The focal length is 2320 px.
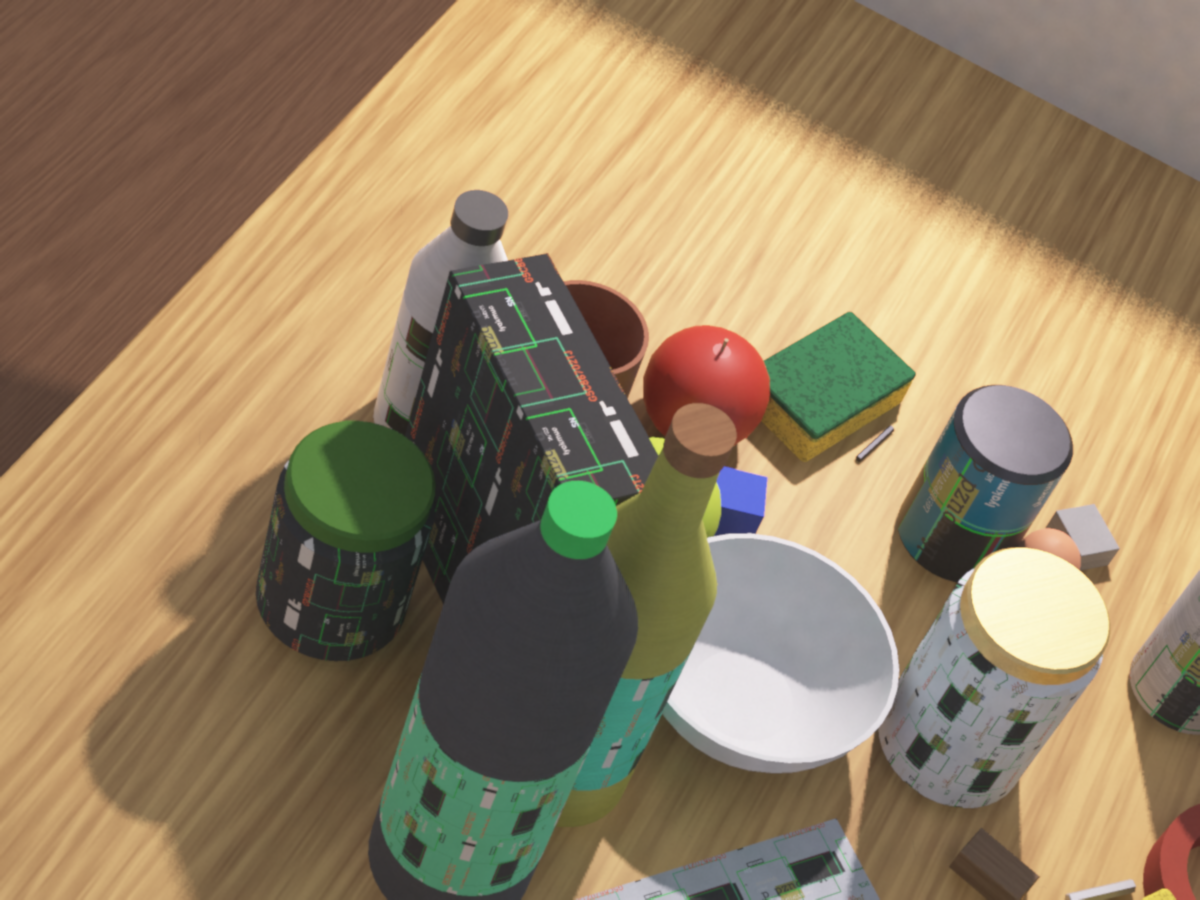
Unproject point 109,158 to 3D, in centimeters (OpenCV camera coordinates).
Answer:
(-55.5, -33.0, 263.0)

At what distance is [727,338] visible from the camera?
1405mm

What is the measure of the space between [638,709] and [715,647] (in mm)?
185

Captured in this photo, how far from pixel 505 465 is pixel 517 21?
1.779 feet

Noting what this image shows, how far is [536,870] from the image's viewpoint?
4.042 feet

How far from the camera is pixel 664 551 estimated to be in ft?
3.568

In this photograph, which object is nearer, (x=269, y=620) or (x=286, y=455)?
(x=269, y=620)

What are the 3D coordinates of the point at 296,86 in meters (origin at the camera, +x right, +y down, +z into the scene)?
(-0.362, -0.434, 2.771)

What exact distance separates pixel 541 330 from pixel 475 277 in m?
0.047

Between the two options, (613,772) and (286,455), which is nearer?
(613,772)

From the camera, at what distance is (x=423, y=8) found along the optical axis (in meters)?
2.908

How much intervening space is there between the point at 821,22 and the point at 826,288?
270mm

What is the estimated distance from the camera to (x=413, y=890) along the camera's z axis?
3.863ft

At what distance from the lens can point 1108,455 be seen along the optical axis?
1517 mm

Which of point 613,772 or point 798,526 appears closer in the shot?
point 613,772

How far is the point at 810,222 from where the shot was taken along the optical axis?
1.587 m

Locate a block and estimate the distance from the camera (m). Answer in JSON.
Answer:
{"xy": [741, 501], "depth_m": 1.381}

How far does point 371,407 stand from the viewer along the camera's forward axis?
55.07 inches
